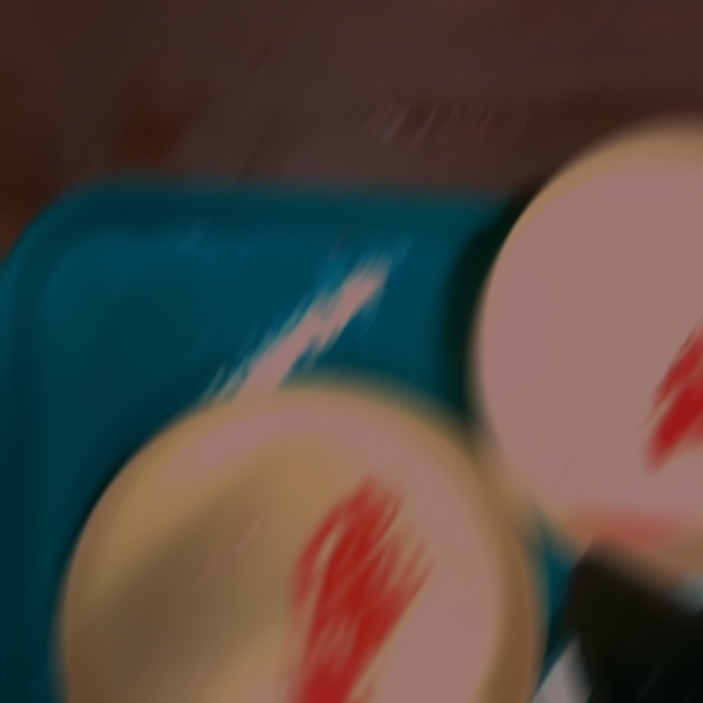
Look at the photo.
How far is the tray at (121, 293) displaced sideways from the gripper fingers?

Left 5.4 cm.

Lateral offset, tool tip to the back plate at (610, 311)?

Right 15.1 cm.

